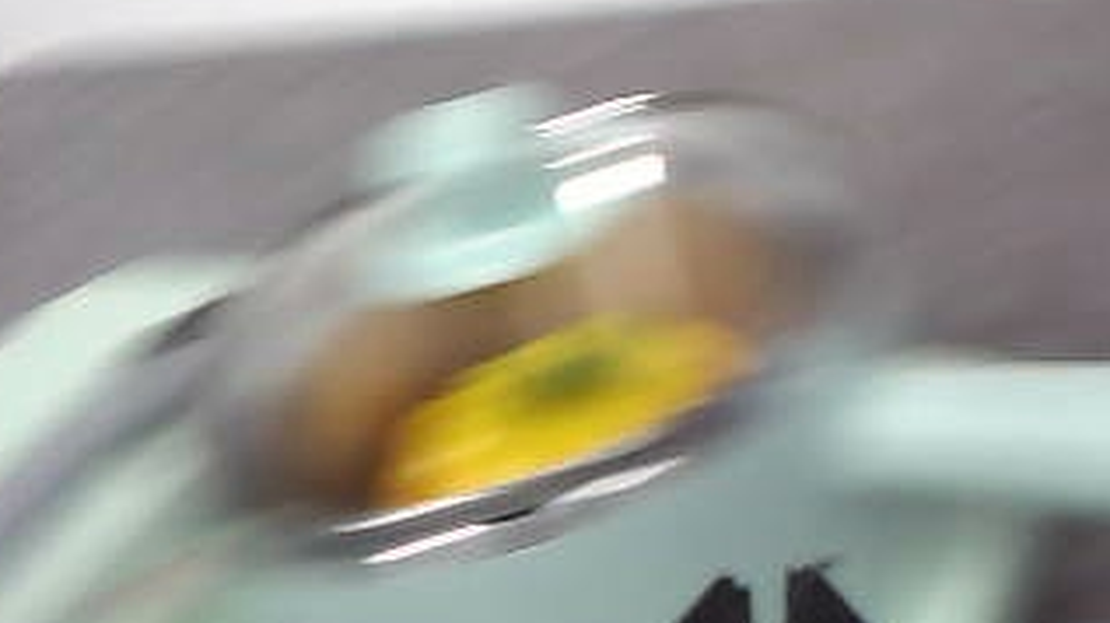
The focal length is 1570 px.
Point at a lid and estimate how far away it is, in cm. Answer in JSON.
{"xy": [456, 393], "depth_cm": 39.5}
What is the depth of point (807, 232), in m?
0.356
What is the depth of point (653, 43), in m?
0.818
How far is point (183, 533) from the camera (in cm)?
40.2
